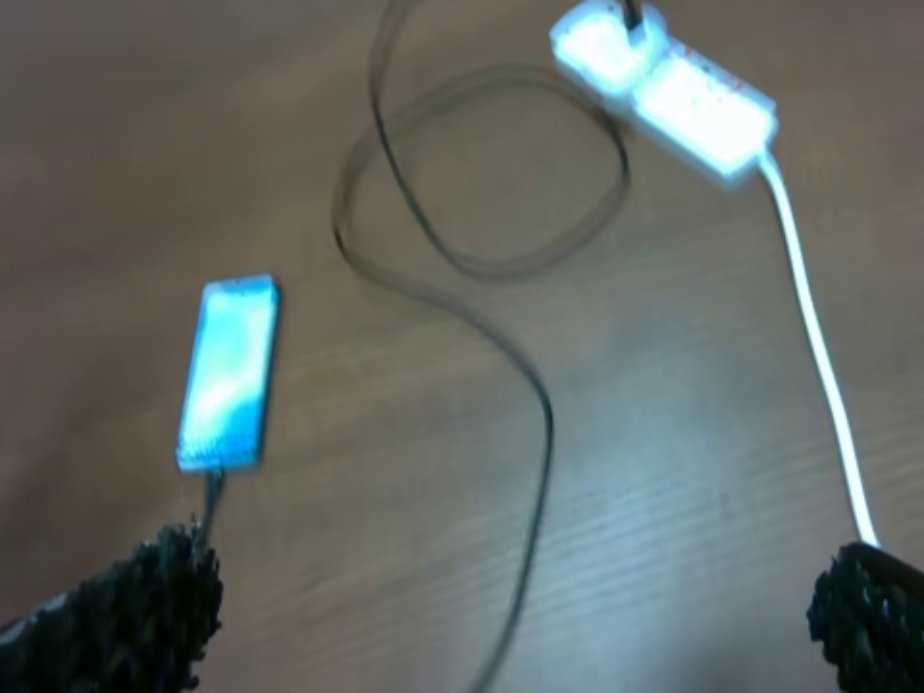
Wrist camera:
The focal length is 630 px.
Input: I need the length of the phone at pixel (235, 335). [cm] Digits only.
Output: 16.6
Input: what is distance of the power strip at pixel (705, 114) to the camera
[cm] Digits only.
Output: 47.3
